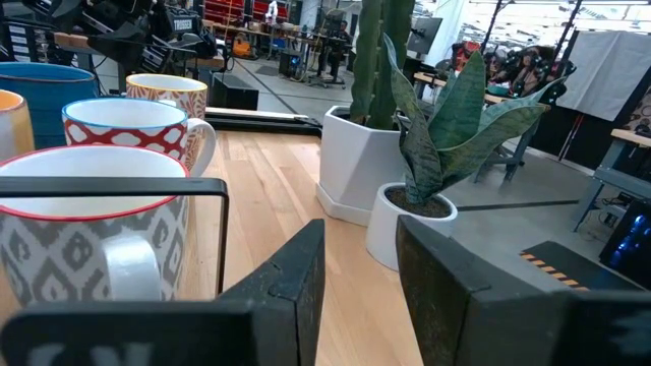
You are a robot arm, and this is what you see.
[request] Need the camera-distance difference: the spot at x=337, y=71 minus the spot at x=600, y=93. Answer in a sentence.
[reply] The distance from the camera to the spot at x=337, y=71 exceeds that to the spot at x=600, y=93 by 148.7 centimetres.
[request] Nearer to camera: the spot at x=566, y=126, or the spot at x=465, y=286? Answer in a sentence.
[reply] Between the spot at x=566, y=126 and the spot at x=465, y=286, the lens is nearest to the spot at x=465, y=286.
[request] depth of the spot at x=135, y=20 relative to the spot at x=49, y=198, how much more
Answer in a sentence.
[reply] Subtracting the depth of the spot at x=49, y=198 from that of the spot at x=135, y=20 gives 35.2 centimetres.
[request] How far is the spot at x=465, y=286 located from the spot at x=600, y=93? Answer in a sentence.
[reply] Measured in 3D, the distance from the spot at x=465, y=286 to the spot at x=600, y=93 is 489.5 centimetres.
